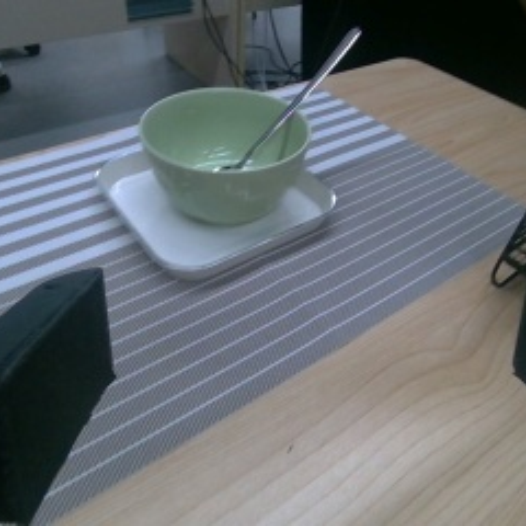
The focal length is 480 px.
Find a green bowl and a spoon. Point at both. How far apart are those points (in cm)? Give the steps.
Green bowl: pixel (204, 126), depth ~ 38.0 cm
Spoon: pixel (351, 36), depth ~ 35.4 cm
Offset in the image plane ~ 12.8 cm
Depth offset = 38.0 - 35.4 = 2.6 cm
Straight-line distance = sqrt(offset in the image plane**2 + depth offset**2) = sqrt(12.8**2 + 2.6**2) = 13.1 cm
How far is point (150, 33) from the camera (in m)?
2.203
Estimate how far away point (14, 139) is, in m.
1.507
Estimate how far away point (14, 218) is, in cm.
35.4
